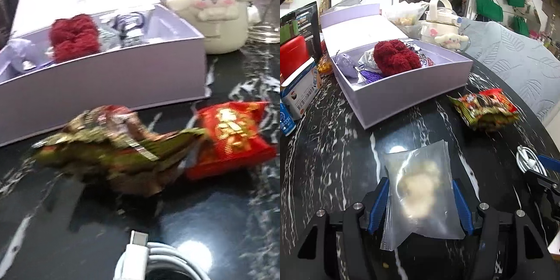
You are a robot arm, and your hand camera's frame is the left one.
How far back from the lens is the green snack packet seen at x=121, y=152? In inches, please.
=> roughly 6.0 in
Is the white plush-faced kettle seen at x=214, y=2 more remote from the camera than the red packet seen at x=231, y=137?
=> yes
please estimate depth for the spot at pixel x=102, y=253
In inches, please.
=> roughly 5.9 in
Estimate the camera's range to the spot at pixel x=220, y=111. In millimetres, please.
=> roughly 188 mm
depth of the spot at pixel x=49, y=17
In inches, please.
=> roughly 16.9 in
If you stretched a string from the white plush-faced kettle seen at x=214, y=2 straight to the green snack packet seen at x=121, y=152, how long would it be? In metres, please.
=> roughly 0.235 m
